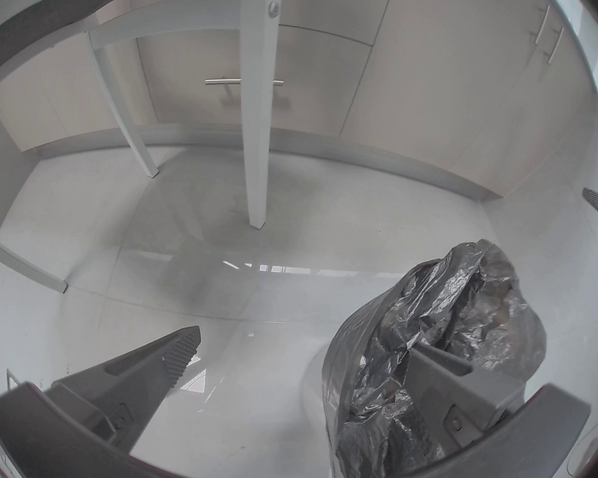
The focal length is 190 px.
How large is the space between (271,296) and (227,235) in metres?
0.157

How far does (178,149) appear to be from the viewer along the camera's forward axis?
0.471m

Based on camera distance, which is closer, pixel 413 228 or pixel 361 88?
pixel 361 88

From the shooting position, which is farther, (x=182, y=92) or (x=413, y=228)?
(x=413, y=228)

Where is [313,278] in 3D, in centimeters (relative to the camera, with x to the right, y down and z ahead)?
(3.0, 7.9, 37.8)

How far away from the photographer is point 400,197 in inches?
21.68

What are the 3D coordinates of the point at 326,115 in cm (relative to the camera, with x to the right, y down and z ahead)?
(6.6, -27.9, 38.5)

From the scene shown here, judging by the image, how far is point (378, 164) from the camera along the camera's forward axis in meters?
0.574

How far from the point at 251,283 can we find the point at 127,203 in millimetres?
380

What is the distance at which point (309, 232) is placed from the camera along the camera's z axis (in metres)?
0.426

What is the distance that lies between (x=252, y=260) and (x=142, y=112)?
458 mm

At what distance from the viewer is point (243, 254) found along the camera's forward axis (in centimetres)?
37.2

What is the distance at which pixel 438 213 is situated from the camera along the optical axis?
1.847 feet

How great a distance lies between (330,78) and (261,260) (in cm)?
39.4

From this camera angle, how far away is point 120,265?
0.976 feet

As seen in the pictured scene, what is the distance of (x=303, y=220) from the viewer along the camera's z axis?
437 mm

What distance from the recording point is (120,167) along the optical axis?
401 mm

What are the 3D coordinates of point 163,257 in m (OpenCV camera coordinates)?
(-0.275, 0.039, 0.329)

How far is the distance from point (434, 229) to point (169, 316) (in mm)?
716

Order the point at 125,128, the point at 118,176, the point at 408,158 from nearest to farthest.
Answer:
the point at 125,128, the point at 118,176, the point at 408,158

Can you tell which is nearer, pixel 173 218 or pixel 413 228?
pixel 173 218

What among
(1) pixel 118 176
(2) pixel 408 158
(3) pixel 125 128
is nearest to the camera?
(3) pixel 125 128

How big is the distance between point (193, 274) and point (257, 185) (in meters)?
0.211
